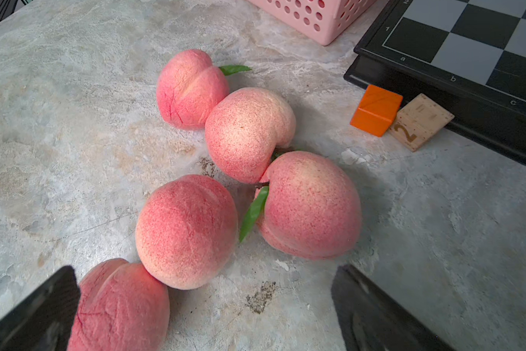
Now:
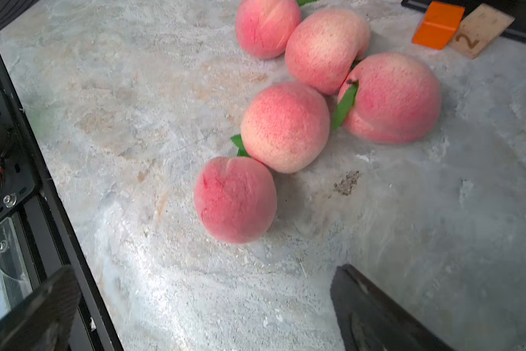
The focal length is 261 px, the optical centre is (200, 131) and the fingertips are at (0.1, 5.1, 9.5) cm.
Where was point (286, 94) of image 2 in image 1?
[175, 205]
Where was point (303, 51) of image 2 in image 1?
[215, 139]
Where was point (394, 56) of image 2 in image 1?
[306, 163]
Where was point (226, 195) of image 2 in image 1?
[83, 338]
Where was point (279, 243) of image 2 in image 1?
out of view
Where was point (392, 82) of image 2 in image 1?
[297, 201]
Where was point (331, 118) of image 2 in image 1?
[239, 226]
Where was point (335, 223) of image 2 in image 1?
[241, 350]
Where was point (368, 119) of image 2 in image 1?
[276, 234]
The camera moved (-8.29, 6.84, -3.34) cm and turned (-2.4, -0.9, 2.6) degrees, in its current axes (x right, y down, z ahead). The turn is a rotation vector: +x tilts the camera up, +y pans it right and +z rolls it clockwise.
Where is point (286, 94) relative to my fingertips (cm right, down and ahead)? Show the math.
Same point in image 1: (175, 205)
Lens distortion: small
Without the rotation = (175, 205) rotated by (2.4, 0.9, -2.6) degrees = (182, 194)
Parallax in x = 182 − 286 = -104 px
Pixels from centre = 182 − 200 = -18 px
Depth = (focal length × move right − pixels from centre × move ahead) ÷ parallax = (261 × (-8.29) − (-18) × (-3.34)) ÷ (-104) = (-2163.69 − 60.12) ÷ (-104) = -2223.81 ÷ (-104) = 21.4 cm
Right of the camera ≈ 7.1 cm
Down from the camera ≈ -2.8 cm
From the fingertips = (right, down, depth) − fingertips = (7.1, -2.8, 21.4) − (0.1, 5.1, 9.5) = (7.0, -7.9, 11.9) cm
Would closing now pinch that exact spot? no
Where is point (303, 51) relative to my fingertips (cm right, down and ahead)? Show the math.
Same point in image 1: (215, 139)
Lens distortion: small
Without the rotation = (215, 139) rotated by (2.4, 0.9, -2.6) degrees = (219, 127)
Parallax in x = 219 − 303 = -84 px
Pixels from centre = 219 − 200 = 19 px
Depth = (focal length × move right − pixels from centre × move ahead) ÷ parallax = (261 × (-8.29) − 19 × (-3.34)) ÷ (-84) = (-2163.69 − (-63.46)) ÷ (-84) = -2100.23 ÷ (-84) = 25.0 cm
Right of the camera ≈ 9.9 cm
Down from the camera ≈ -7.1 cm
From the fingertips = (right, down, depth) − fingertips = (9.9, -7.1, 25.0) − (0.1, 5.1, 9.5) = (9.8, -12.2, 15.5) cm
Would closing now pinch that exact spot? no
